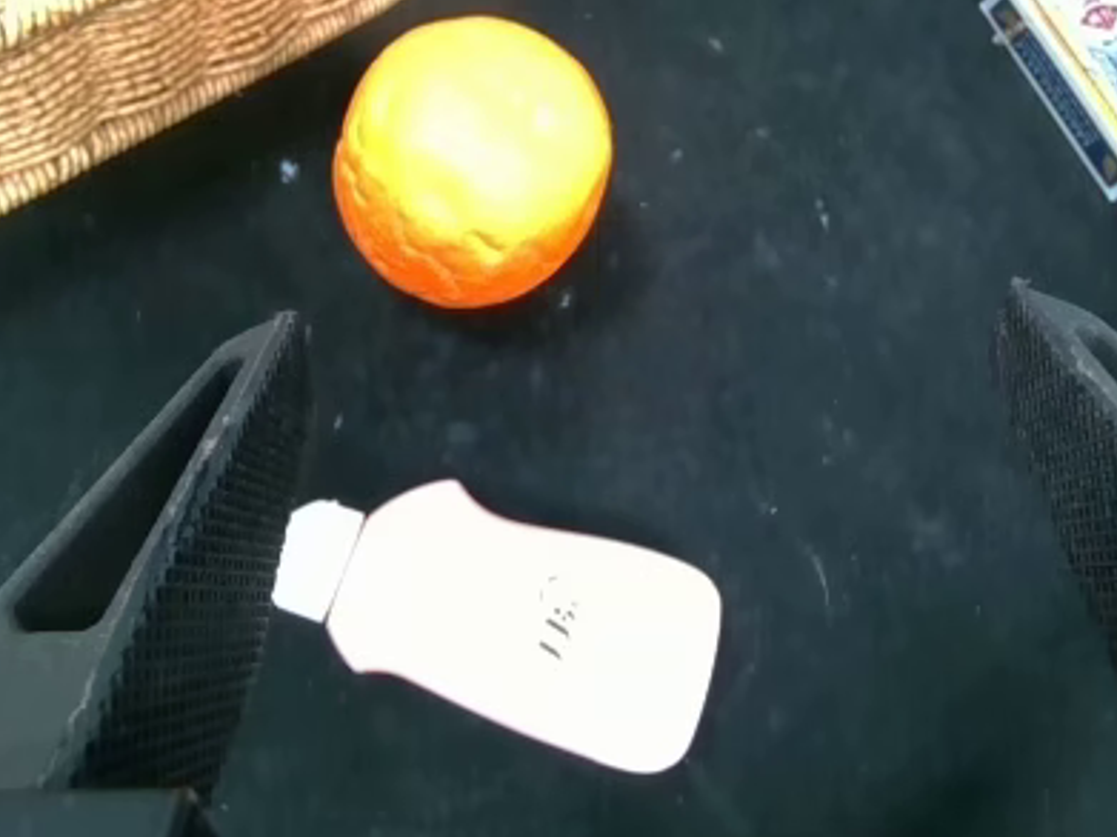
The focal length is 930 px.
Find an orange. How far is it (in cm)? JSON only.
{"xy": [475, 135], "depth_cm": 21.8}
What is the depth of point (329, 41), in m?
0.291
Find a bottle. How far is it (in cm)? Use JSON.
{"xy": [547, 624], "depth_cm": 22.4}
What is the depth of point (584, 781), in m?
0.243
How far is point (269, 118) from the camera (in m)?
0.278
